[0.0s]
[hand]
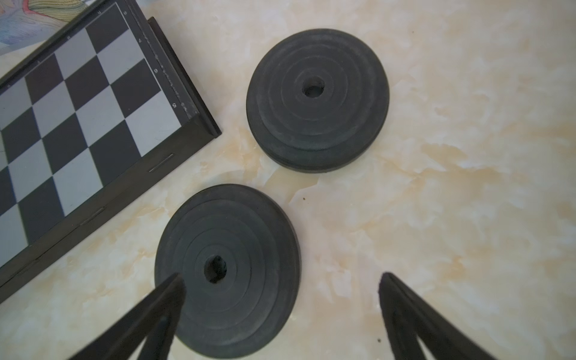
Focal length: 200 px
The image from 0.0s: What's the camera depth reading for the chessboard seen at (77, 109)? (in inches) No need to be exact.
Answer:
roughly 6 inches
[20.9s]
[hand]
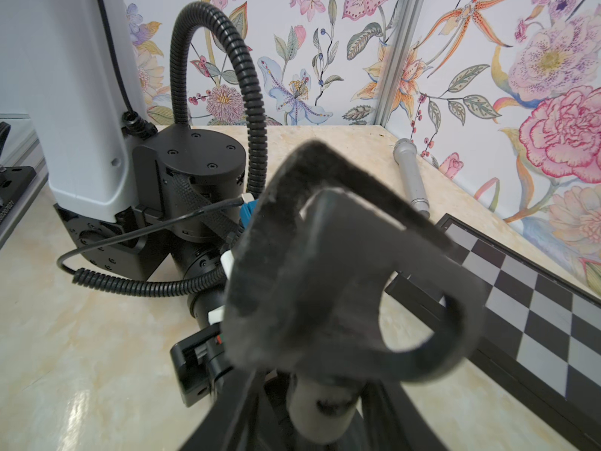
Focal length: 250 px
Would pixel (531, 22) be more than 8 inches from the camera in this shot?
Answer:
yes
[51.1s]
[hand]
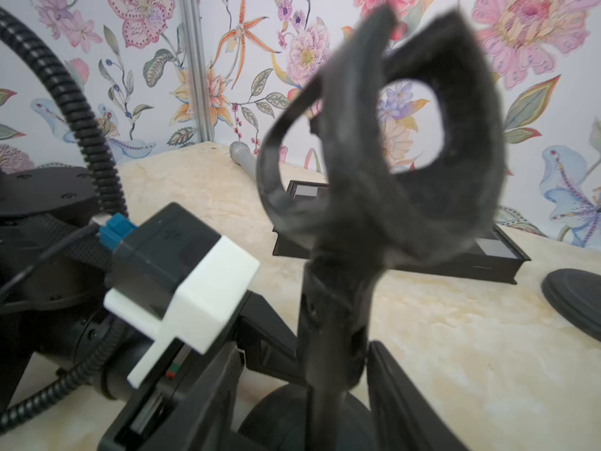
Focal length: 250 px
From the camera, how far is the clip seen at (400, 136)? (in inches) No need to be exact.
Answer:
roughly 20 inches
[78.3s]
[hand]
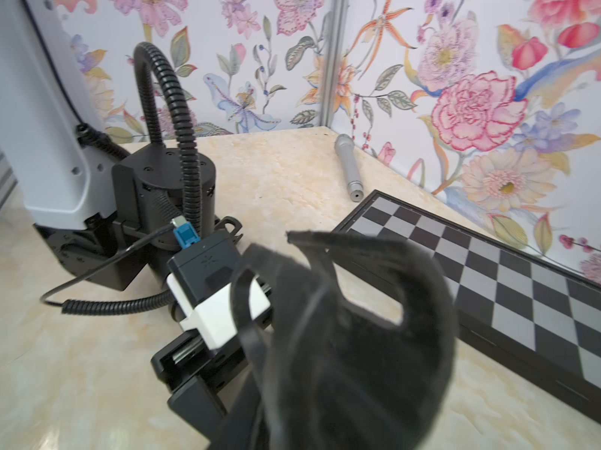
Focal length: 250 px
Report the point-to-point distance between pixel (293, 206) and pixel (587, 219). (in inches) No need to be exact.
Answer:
roughly 17 inches
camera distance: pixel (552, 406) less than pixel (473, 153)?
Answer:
yes
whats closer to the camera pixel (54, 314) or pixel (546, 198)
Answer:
pixel (54, 314)
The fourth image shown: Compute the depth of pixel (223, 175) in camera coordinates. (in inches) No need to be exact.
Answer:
roughly 20 inches
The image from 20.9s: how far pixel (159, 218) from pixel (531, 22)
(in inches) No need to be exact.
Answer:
roughly 23 inches
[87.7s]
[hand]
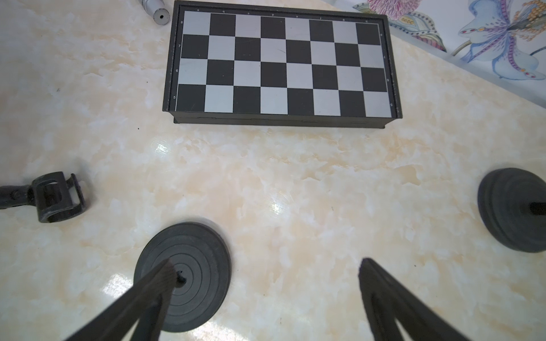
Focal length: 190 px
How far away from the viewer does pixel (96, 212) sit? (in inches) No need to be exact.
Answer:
roughly 10 inches
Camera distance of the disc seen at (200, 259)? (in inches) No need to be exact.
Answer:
roughly 9 inches
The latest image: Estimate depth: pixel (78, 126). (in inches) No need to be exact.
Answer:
roughly 10 inches
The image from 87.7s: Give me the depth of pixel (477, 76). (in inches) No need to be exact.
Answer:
roughly 14 inches
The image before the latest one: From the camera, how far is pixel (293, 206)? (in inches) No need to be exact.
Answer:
roughly 17 inches
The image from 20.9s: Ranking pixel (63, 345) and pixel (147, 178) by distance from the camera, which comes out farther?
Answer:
pixel (63, 345)
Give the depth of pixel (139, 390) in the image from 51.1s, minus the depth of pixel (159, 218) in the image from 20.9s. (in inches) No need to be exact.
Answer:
-2 inches
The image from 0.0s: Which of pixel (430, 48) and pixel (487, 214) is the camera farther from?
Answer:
pixel (430, 48)
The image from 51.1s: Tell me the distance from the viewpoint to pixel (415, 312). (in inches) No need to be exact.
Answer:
roughly 11 inches
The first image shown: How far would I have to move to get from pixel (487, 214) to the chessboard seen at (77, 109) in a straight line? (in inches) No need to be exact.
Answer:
roughly 12 inches
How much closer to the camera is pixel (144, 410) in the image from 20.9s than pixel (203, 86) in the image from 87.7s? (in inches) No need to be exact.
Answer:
2 inches
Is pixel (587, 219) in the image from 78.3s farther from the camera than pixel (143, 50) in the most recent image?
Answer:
yes
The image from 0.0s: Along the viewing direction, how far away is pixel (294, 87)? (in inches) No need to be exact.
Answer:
roughly 6 inches
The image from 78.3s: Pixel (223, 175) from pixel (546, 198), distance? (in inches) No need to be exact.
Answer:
roughly 21 inches
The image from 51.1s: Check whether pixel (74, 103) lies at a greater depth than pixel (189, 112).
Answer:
no
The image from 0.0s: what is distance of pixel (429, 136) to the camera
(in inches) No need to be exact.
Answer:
roughly 6 inches
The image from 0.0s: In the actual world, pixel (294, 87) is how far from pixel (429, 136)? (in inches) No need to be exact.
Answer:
roughly 4 inches
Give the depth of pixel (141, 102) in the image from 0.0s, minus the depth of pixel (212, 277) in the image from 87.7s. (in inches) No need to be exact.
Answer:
-3 inches
